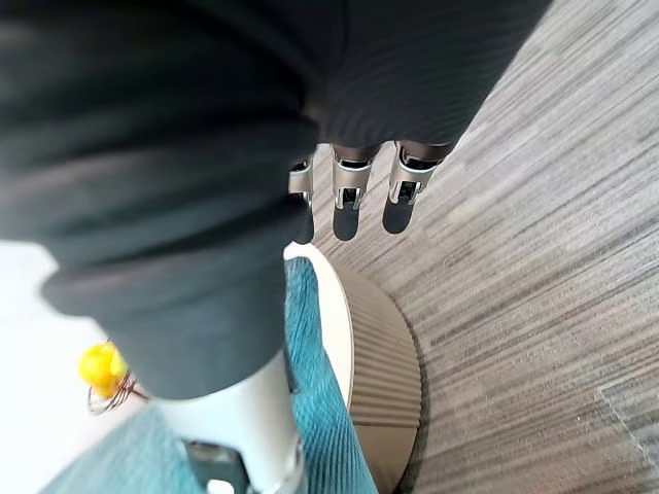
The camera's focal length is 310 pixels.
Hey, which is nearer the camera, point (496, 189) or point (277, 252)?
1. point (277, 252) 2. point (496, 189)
1
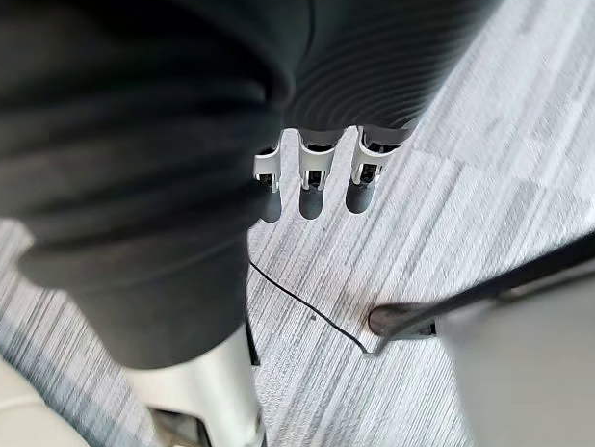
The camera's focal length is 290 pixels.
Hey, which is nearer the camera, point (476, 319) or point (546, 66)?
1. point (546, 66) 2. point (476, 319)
2
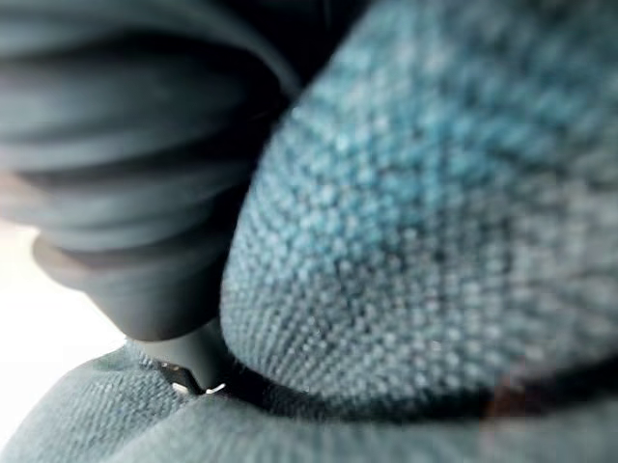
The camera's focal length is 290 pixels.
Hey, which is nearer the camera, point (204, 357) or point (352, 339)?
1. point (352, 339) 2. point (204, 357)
1
